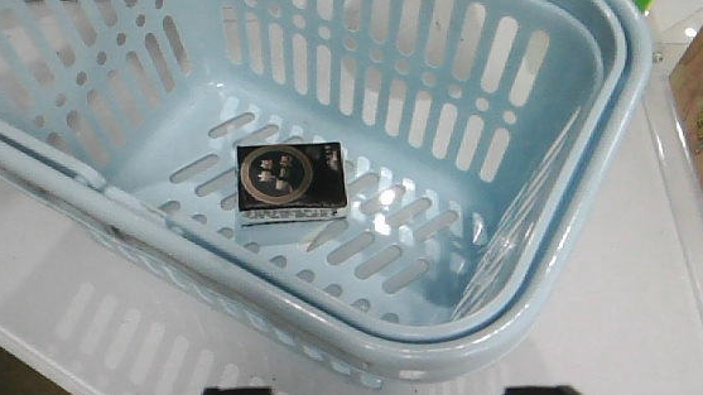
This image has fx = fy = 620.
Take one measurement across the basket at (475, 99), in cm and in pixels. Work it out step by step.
Actual size: about 23.9 cm
Edges: (13, 181), (598, 181)
Size in the image = 598 - 13 = 585 px
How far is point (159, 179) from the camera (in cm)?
45.2
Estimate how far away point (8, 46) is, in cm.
32.5
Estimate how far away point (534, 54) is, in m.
0.343
